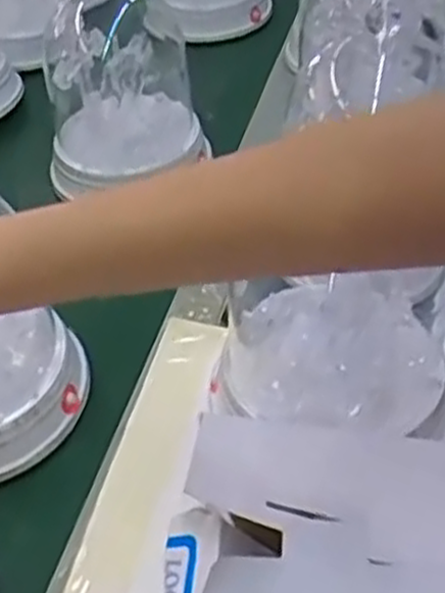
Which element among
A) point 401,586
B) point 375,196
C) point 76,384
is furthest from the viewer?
point 76,384

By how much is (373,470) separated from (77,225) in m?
0.202

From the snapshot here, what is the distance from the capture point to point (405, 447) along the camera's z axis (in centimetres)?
42.4

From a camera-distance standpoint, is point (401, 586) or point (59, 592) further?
point (59, 592)

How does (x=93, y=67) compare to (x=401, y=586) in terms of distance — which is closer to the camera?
(x=401, y=586)

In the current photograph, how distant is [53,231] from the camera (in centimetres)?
31.1

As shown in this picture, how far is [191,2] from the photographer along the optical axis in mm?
967

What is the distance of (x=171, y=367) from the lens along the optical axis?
574 mm

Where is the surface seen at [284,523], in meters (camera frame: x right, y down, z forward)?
(0.028, 0.104, 0.383)

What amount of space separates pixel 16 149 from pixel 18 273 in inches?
22.89

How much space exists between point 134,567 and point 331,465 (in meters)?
0.136

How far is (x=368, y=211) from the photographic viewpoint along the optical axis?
300 millimetres

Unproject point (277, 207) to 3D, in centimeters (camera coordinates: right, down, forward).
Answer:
(2.0, -3.3, 29.7)

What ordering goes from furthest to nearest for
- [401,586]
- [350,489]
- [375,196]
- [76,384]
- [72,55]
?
1. [72,55]
2. [76,384]
3. [350,489]
4. [401,586]
5. [375,196]

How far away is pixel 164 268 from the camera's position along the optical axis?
31.8 centimetres

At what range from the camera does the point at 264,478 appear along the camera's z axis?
1.340ft

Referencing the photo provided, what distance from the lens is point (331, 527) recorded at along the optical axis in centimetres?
38.6

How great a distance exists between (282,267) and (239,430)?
0.132 meters

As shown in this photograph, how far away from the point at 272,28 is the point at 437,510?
71.1cm

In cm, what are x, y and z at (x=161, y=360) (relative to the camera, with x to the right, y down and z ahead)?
(-4.3, 4.5, 57.3)

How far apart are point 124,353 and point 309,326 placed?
0.143 metres

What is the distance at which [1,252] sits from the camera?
314 mm
